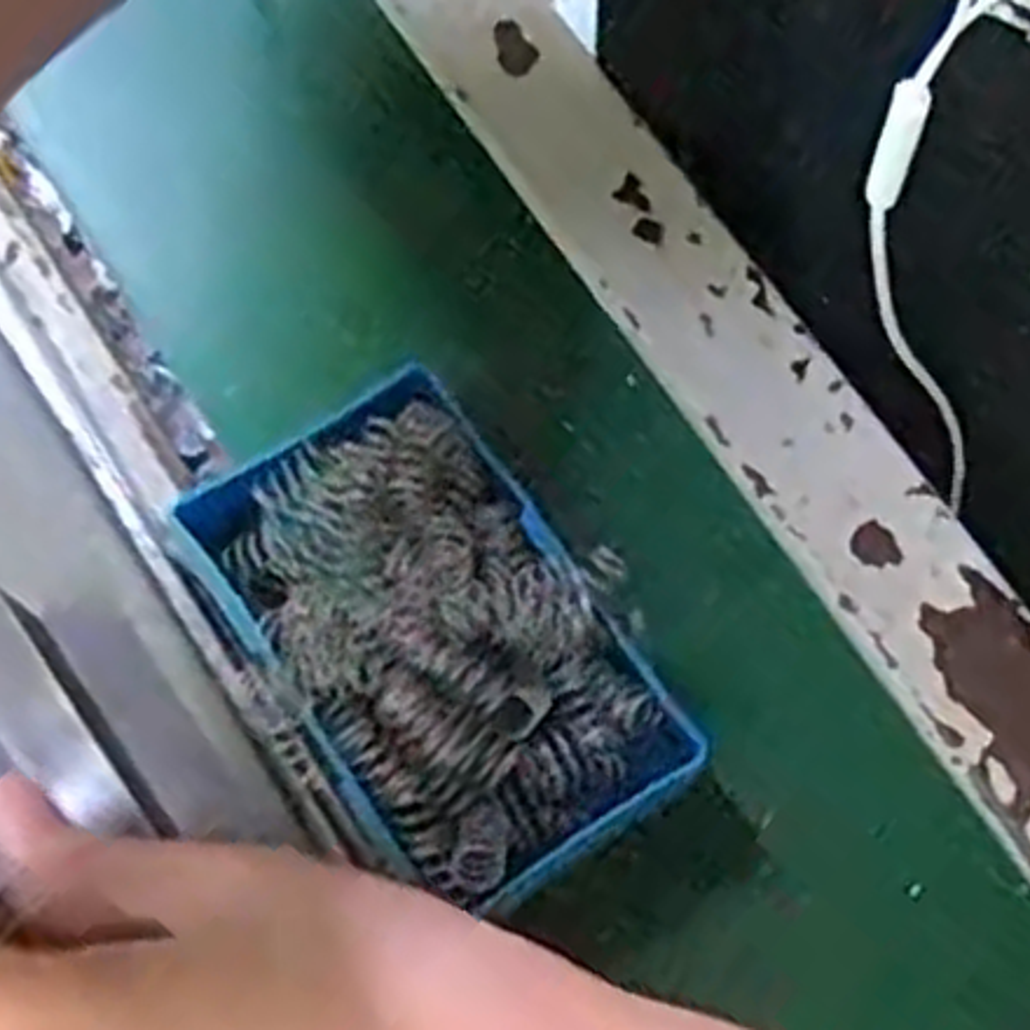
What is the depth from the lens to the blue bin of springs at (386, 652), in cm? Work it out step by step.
Edges: (298, 438), (578, 858)
Physical span across the view: about 11.4 cm
Span in pixels = sqrt((578 - 298)^2 + (858 - 438)^2) = 505 px
Focal length: about 1480 px
Depth = focal length * physical span / span in pixels = 1480 * 11.4 / 505 = 33.4 cm
